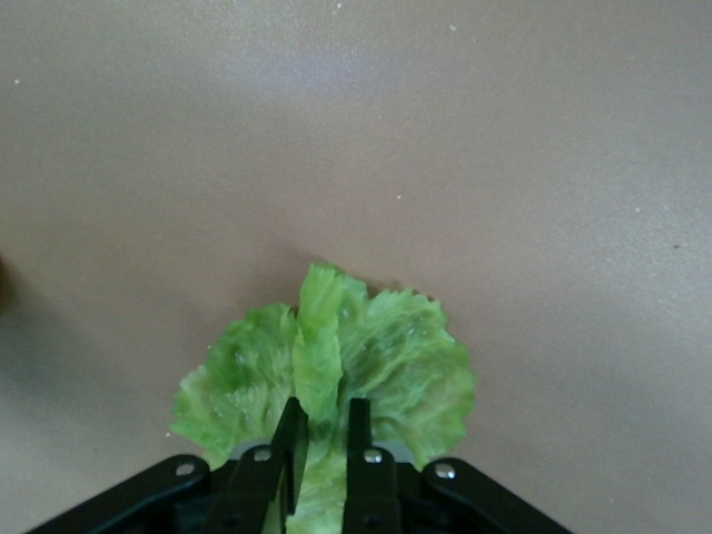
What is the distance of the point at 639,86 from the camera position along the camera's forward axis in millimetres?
128

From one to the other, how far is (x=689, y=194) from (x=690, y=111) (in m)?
0.025

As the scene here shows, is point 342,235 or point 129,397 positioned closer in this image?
point 342,235

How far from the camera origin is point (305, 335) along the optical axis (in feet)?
0.455

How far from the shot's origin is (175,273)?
6.11 inches

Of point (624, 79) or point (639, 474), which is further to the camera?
point (639, 474)

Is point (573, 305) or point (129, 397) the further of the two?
point (129, 397)

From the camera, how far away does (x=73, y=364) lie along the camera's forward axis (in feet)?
0.551

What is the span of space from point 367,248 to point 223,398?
0.071m

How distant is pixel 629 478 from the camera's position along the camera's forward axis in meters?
0.155

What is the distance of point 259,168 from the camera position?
0.473 feet

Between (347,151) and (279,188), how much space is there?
0.026 m

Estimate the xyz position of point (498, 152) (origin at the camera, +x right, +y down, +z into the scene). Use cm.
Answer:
(4.4, -3.7, 13.6)

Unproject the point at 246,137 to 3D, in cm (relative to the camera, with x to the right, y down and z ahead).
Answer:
(-3.7, -4.4, 14.2)

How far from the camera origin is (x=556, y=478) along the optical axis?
15.7 centimetres

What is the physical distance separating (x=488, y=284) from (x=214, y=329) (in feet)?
0.327

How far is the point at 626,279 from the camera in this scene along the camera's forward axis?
0.140 m

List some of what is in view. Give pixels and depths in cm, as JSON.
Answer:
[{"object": "crinkled green lettuce leaf", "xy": [385, 352], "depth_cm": 14.2}]
